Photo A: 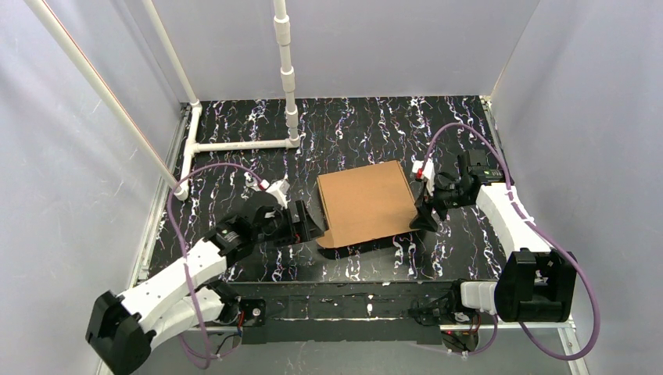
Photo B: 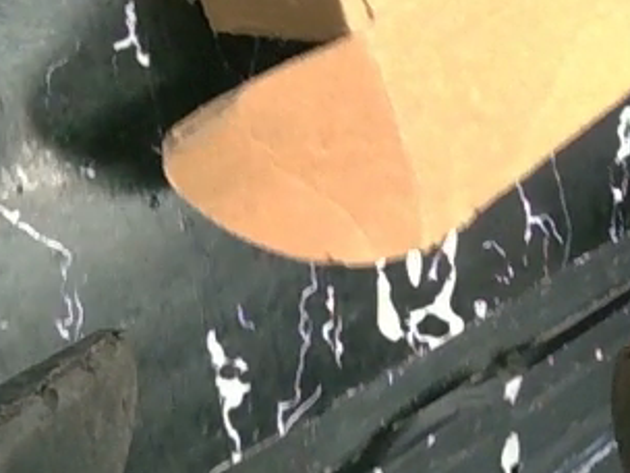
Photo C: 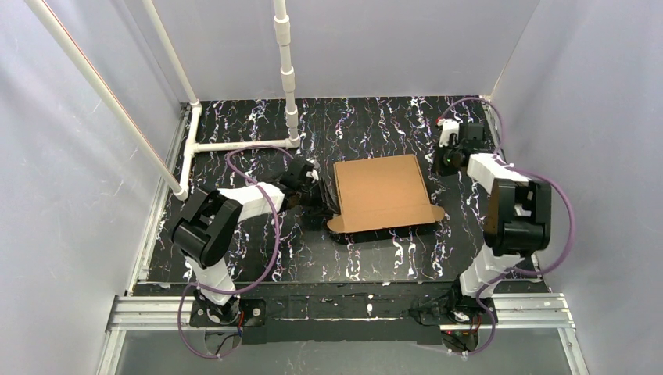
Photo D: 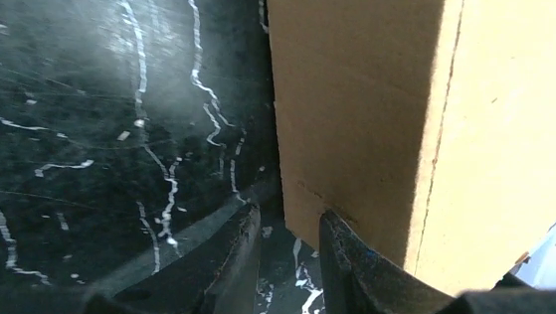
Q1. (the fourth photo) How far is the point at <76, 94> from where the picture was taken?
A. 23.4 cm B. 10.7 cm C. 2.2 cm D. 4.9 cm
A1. B. 10.7 cm

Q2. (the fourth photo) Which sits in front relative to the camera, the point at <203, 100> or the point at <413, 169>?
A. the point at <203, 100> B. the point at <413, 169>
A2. B. the point at <413, 169>

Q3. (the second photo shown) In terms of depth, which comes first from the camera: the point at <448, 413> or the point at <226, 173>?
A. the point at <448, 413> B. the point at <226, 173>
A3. B. the point at <226, 173>

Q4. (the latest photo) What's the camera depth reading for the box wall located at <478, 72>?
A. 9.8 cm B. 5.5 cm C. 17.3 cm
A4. A. 9.8 cm

